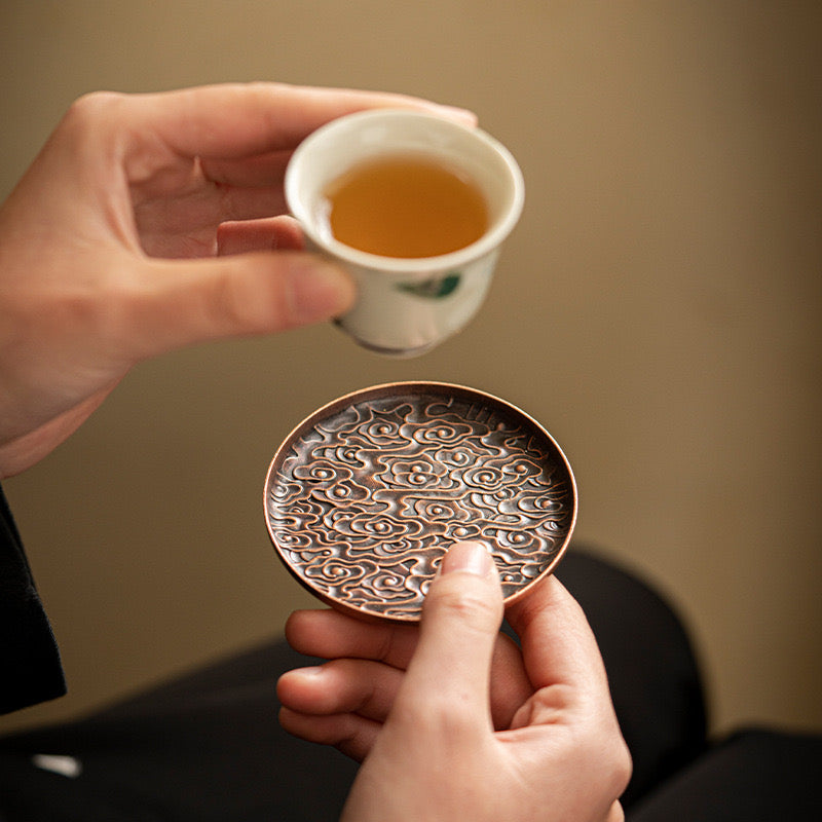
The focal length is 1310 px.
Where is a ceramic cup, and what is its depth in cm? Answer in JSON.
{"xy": [411, 282], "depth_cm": 32.2}
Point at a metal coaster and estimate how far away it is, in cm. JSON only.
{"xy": [416, 493], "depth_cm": 39.8}
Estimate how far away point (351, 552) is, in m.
0.38
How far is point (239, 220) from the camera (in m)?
0.42
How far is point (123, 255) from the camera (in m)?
0.34
